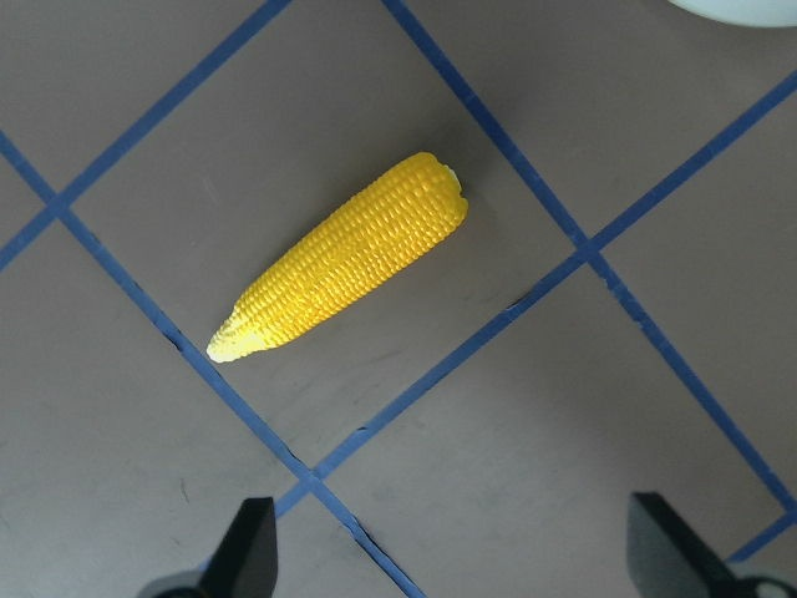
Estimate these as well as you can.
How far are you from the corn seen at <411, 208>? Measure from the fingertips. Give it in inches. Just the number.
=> 7.6
